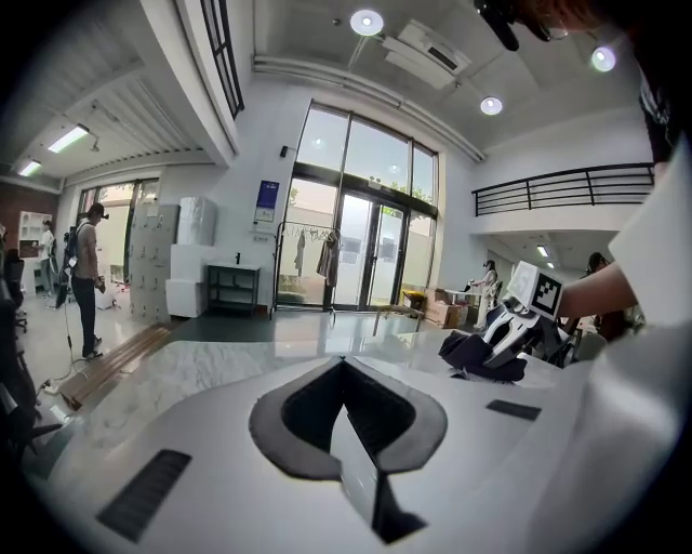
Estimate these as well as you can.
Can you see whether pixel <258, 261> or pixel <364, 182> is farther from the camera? The farther one is pixel <364, 182>.
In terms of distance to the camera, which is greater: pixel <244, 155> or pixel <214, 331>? Pixel <244, 155> is more distant.
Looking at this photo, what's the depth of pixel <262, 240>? 235 centimetres or so.
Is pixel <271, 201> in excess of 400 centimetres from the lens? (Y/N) N.
